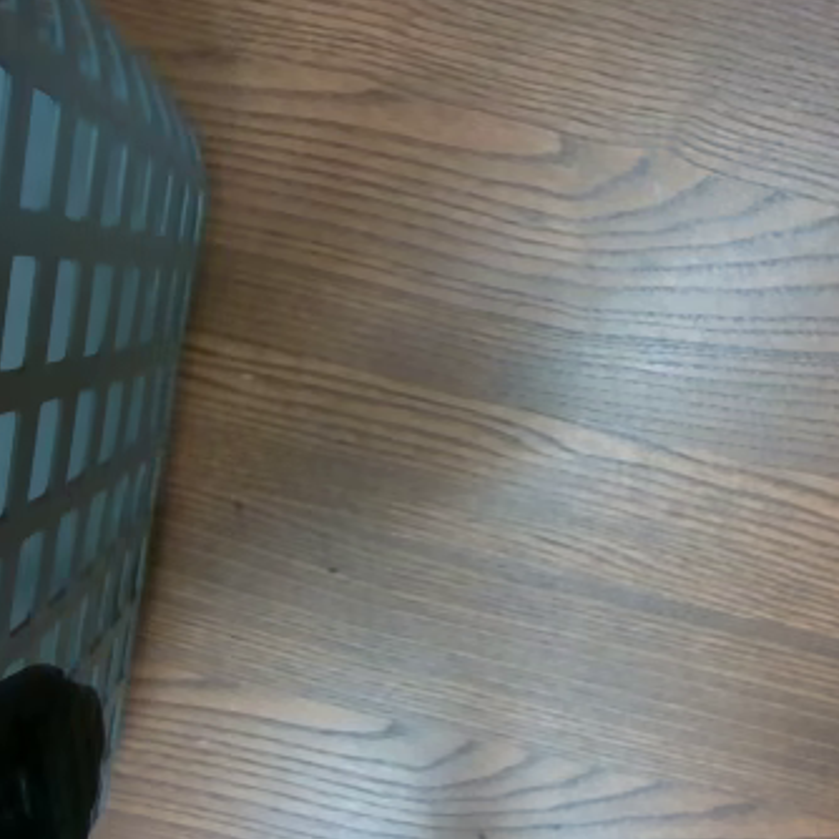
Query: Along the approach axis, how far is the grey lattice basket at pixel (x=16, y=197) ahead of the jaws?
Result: The grey lattice basket at pixel (x=16, y=197) is 10.3cm ahead.
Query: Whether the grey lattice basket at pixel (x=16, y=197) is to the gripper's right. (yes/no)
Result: No.
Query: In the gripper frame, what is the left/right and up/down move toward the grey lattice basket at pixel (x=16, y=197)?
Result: To center the grey lattice basket at pixel (x=16, y=197) on the tool axis, the gripper moves 9.6cm to the left and 4.1cm up.
